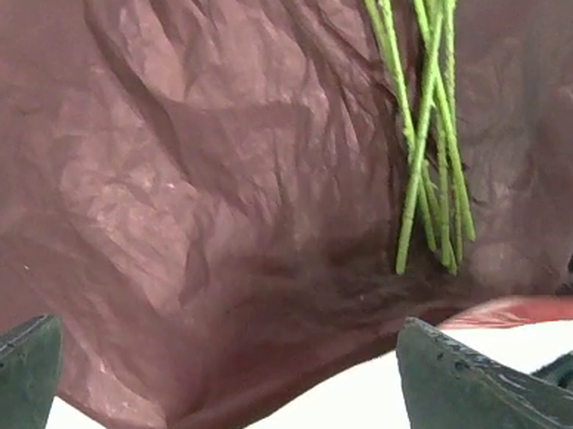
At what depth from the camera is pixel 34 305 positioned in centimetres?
28.1

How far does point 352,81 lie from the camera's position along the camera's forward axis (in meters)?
0.376

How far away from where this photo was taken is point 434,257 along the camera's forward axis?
0.424 meters

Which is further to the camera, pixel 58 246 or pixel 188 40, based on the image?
pixel 188 40

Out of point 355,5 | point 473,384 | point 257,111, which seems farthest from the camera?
point 355,5

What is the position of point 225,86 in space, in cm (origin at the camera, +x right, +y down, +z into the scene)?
(-3.5, -7.2, 33.0)

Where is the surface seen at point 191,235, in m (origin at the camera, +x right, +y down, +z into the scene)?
(-0.055, 0.012, 0.325)

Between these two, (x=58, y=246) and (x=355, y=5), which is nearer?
(x=58, y=246)

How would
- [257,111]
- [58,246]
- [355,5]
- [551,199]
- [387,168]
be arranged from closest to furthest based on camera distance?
[58,246] < [257,111] < [355,5] < [387,168] < [551,199]

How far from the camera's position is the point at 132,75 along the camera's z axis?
11.88 inches

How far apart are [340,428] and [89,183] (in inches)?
9.28

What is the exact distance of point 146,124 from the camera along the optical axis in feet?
1.008

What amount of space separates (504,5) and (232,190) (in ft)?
0.847

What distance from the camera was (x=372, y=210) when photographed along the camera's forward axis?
0.392 meters

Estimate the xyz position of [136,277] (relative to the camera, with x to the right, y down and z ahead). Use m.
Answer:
(-0.083, 0.035, 0.309)

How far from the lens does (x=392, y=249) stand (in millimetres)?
403

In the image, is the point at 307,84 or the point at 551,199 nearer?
the point at 307,84

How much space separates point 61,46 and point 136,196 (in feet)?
0.276

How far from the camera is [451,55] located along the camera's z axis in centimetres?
37.7

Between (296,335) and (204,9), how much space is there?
201 millimetres

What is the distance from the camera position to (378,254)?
1.302 feet

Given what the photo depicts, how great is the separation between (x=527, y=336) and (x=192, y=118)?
33.8cm

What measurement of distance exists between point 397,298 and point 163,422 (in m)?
0.182
